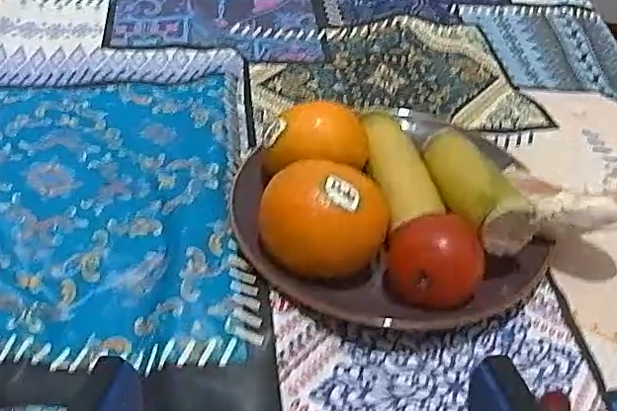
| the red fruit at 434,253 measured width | 5 cm. |
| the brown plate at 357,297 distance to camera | 31 cm. |
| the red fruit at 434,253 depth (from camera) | 29 cm. |
